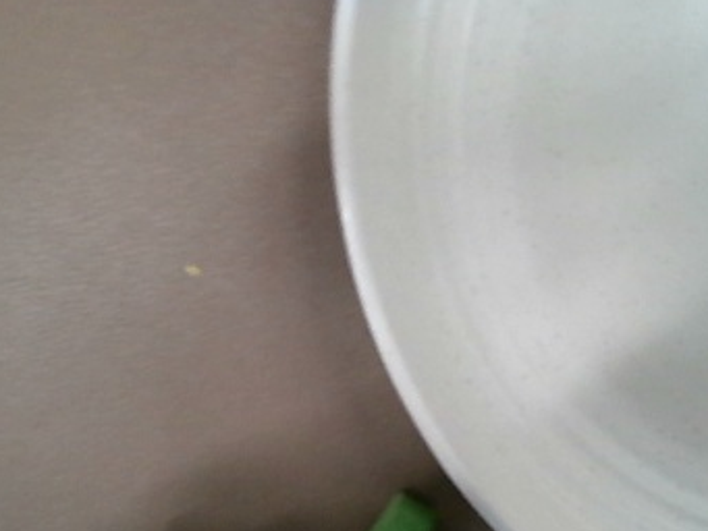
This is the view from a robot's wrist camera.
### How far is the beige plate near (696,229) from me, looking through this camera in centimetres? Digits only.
14.0

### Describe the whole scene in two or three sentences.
A round, off-white dish fills the right side of the view, resting on a plain brownish surface. A small yellow speck lies on the surface to the left of it. A bit of something green shows at the bottom edge, and the picture is slightly blurry.

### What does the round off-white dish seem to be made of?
Ceramic or plastic, it seems

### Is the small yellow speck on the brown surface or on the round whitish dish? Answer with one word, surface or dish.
Surface

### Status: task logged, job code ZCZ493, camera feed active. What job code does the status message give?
The job code is ZCZ493.

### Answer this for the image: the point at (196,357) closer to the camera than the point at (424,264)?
nope

